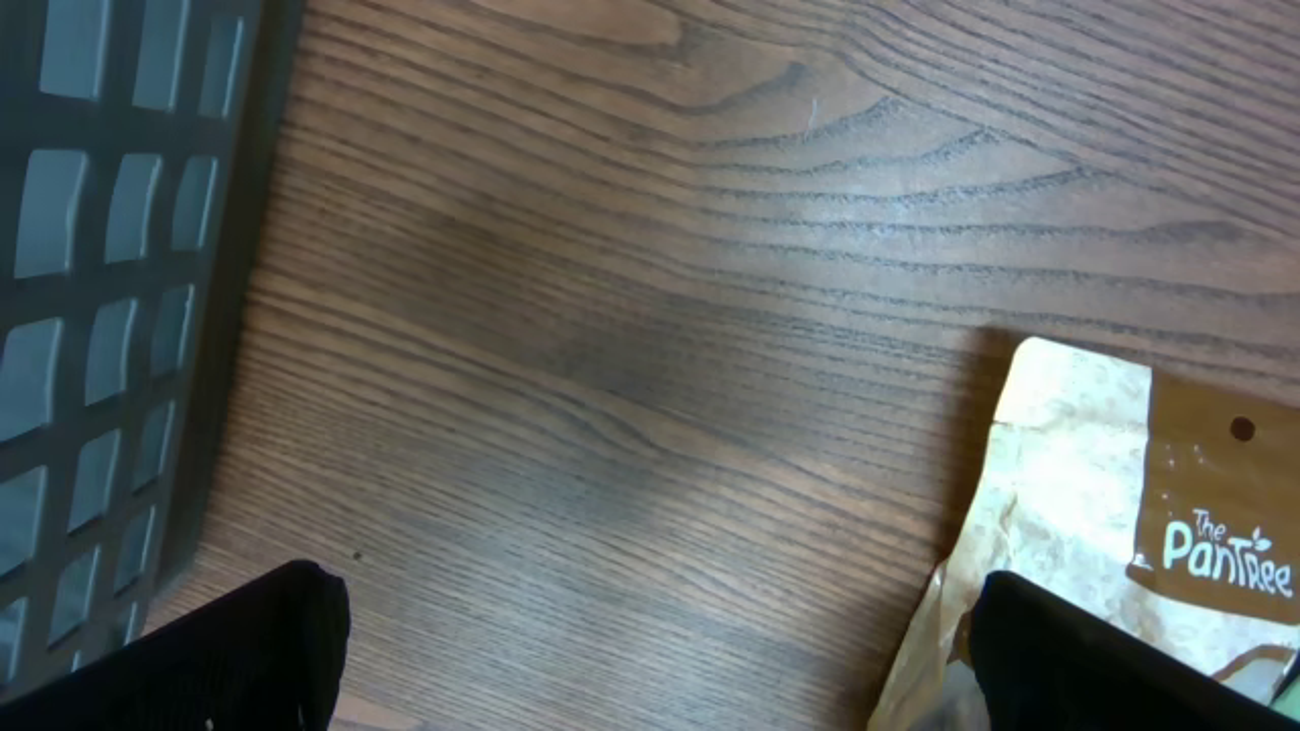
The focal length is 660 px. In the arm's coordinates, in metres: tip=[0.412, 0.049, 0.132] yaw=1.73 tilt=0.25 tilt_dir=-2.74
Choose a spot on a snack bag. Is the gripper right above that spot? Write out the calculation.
Snack bag: at (1134, 508)
Where the gripper would land: (674, 378)
Gap right in the picture ≈ 0.152 m
Gap up in the picture ≈ -0.036 m
Picture right, in the arm's axes = (cos(yaw), sin(yaw)) = (cos(1.73), sin(1.73)) = (-0.159, 0.987)
Picture up, in the arm's axes = (-sin(yaw), cos(yaw)) = (-0.987, -0.159)
Move = gap right · picture right + gap up · picture up = 0.152 · (-0.159, 0.987) + (-0.036) · (-0.987, -0.159) = (0.011, 0.156) m
Goal = tip + move = (0.412, 0.049) + (0.011, 0.156) = (0.423, 0.205) m
Distance to move = √(0.011² + 0.156²) = 0.156 m
Lined up (within 0.02 m)? 0.156 ≥ 0.02, so no
